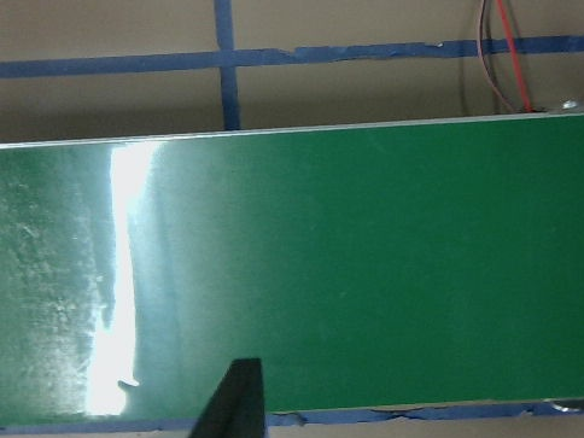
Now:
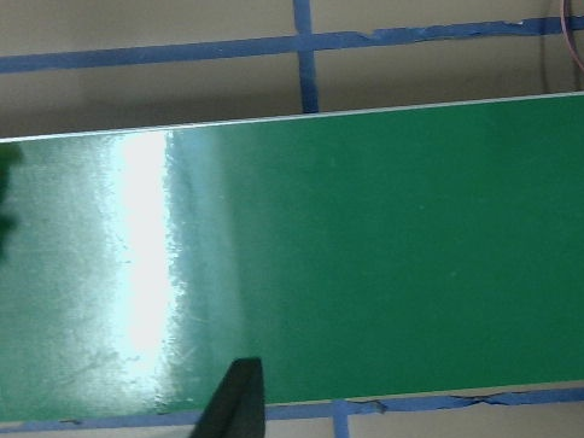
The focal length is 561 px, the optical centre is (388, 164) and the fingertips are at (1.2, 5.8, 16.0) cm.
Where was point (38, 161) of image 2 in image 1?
out of view
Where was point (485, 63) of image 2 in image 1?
[405, 83]
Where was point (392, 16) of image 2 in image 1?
[314, 34]
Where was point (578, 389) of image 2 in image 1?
[497, 405]
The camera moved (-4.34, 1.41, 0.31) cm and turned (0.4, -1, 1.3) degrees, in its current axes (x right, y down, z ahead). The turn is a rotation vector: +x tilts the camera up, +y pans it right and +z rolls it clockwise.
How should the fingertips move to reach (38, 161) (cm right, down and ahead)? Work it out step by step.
Same point in image 1: out of view, so can't triangulate
Depth by eye ≈ 28.2 cm
Right of the camera = (x − centre x) × depth ÷ focal length = (38 − 388) × 28.2 ÷ 561 = -17.6 cm
Down from the camera = (y − centre y) × depth ÷ focal length = (161 − 164) × 28.2 ÷ 561 = -0.2 cm
Offset = (right, down, depth) − fingertips = (-17.6, -0.2, 28.2) − (1.2, 5.8, 16.0) = (-18.8, -6.0, 12.2) cm
Would the fingertips close on that exact spot? no
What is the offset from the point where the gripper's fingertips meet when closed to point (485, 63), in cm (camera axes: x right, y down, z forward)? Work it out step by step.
Same point in image 1: (405, 83)
Lens distortion: small
With the camera's turn undone = (405, 83) rotated by (-0.4, 1, -1.3) degrees = (413, 86)
Disparity in x = 413 − 485 = -72 px
Pixels from centre = 413 − 388 = 25 px
Depth = (focal length × move right − pixels from centre × move ahead) ÷ disparity = (561 × (-4.34) − 25 × 0.31) ÷ (-72) = (-2434.74 − 7.75) ÷ (-72) = -2442.49 ÷ (-72) = 33.9 cm
Right of the camera = (x − centre x) × depth ÷ focal length = (485 − 388) × 33.9 ÷ 561 = 5.9 cm
Down from the camera = (y − centre y) × depth ÷ focal length = (63 − 164) × 33.9 ÷ 561 = -6.1 cm
Offset = (right, down, depth) − fingertips = (5.9, -6.1, 33.9) − (1.2, 5.8, 16.0) = (4.7, -11.9, 17.9) cm
Would the fingertips close on that exact spot? no
